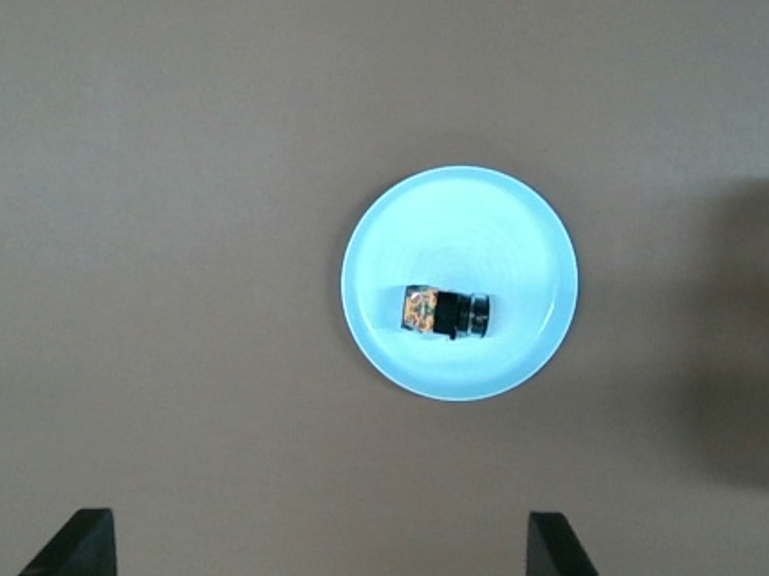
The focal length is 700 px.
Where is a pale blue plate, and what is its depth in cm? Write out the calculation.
Location: (453, 228)
Edges: (342, 283), (576, 283)
Apparent span = 576 - 342 = 234 px
Actual span ≈ 18.6 cm
Distance from the camera = focal length × actual span / apparent span = 700 × 18.6 / 234 = 55.6 cm
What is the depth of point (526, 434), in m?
0.58
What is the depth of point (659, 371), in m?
0.57
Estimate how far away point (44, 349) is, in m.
0.58
